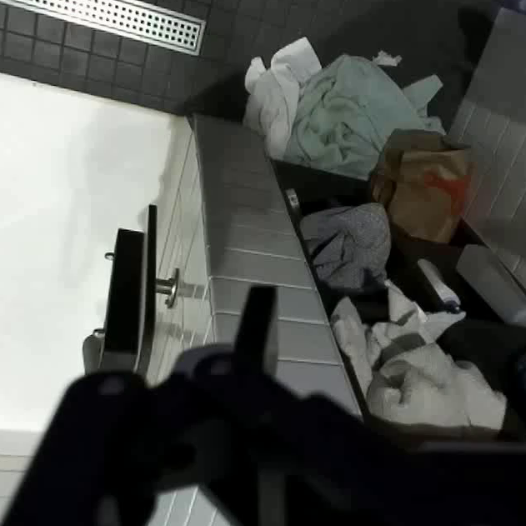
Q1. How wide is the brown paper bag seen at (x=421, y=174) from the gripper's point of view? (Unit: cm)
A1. 20.5 cm.

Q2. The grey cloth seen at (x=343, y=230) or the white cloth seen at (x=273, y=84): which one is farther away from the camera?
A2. The white cloth.

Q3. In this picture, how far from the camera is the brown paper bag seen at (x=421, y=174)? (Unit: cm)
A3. 121.6 cm.

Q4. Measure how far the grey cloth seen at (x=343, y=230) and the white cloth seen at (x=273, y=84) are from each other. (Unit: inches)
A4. 17.5 in.

